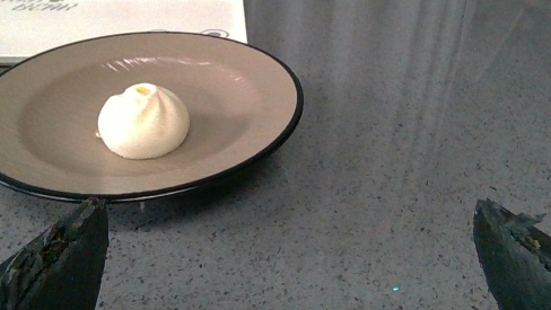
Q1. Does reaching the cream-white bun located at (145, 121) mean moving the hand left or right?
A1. left

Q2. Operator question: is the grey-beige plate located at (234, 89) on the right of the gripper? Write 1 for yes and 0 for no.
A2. 0

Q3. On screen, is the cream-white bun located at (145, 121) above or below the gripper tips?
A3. above

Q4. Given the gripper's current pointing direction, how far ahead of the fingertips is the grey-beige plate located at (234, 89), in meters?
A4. 0.237 m

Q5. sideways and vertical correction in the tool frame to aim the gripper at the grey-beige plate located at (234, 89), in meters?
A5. left by 0.017 m, then down by 0.091 m

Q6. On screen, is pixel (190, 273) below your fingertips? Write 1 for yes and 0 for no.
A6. 1

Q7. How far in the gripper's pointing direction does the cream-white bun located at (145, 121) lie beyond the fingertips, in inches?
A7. 6.2 in

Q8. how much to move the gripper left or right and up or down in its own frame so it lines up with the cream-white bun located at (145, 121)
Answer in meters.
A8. left by 0.069 m, then down by 0.072 m

